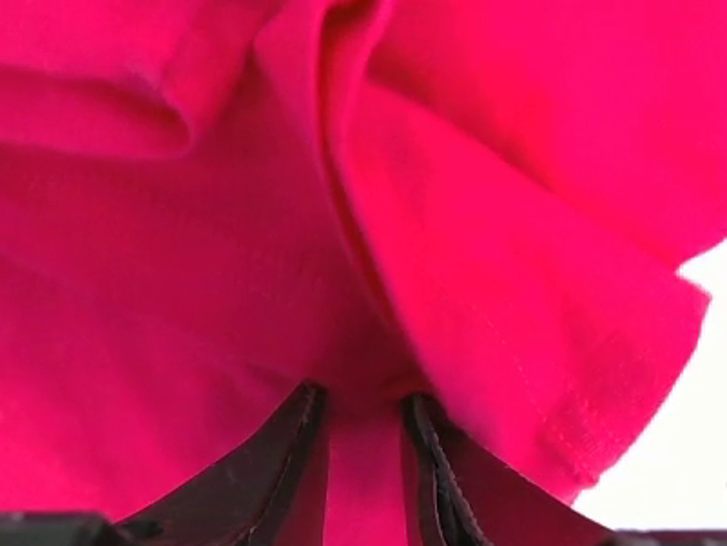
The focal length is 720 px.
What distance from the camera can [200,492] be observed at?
0.086 m

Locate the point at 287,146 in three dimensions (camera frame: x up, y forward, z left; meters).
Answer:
(0.022, 0.125, 0.013)

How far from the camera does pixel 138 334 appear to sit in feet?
0.465

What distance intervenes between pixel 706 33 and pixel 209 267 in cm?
9.4

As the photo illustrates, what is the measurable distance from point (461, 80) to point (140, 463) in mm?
100

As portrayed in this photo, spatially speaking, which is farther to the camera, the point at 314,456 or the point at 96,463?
the point at 96,463

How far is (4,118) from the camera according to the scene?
119 mm

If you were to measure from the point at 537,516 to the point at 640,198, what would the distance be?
7.0cm

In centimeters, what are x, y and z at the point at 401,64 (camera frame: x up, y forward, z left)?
(3.4, 11.9, -0.6)

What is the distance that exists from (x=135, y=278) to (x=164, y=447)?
0.038 metres

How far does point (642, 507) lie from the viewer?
0.540ft

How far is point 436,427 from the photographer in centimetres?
11.2

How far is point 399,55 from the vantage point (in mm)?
118

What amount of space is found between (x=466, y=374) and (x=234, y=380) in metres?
0.048

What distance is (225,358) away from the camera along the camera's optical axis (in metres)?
0.144

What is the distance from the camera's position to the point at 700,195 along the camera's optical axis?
12.6 cm

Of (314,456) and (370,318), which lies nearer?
(314,456)

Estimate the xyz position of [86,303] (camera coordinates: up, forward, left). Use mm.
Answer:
(-6, 139, 54)

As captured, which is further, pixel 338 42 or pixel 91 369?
pixel 91 369

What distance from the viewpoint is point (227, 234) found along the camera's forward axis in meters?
0.132
